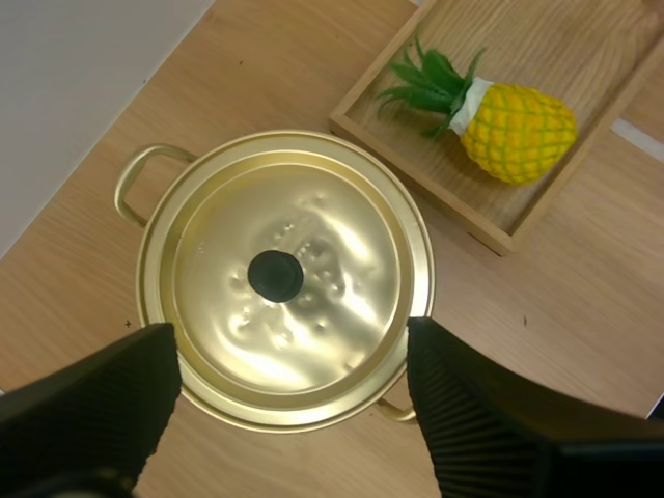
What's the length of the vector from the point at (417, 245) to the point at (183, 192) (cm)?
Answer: 13.8
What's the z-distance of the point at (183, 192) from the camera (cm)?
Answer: 23.4
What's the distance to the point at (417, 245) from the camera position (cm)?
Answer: 22.5
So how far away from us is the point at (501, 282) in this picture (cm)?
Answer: 29.1
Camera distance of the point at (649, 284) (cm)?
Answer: 28.2
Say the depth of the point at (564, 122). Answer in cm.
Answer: 23.7
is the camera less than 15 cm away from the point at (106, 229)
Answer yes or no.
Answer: No.
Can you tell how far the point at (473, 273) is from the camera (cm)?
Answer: 29.4
